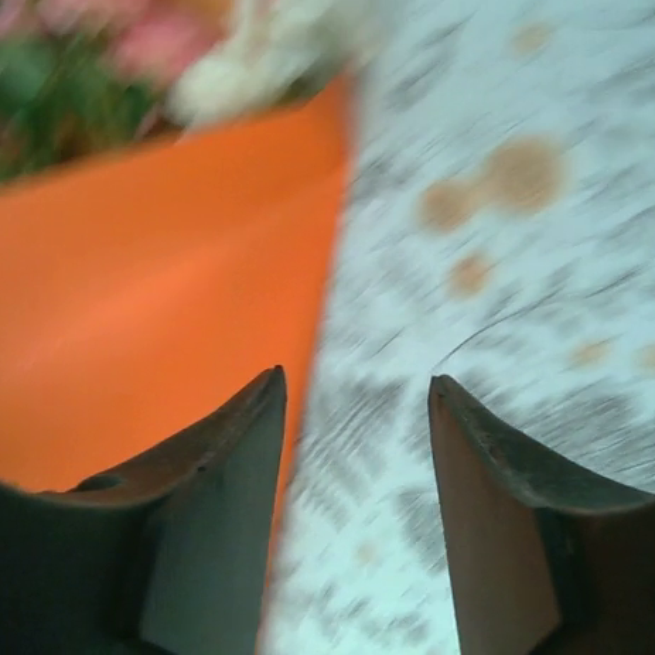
the orange paper near (94, 302) distance along gripper axis - 12.0 centimeters
lateral move to align with the orange paper near (94, 302) - left by 14.7 centimeters
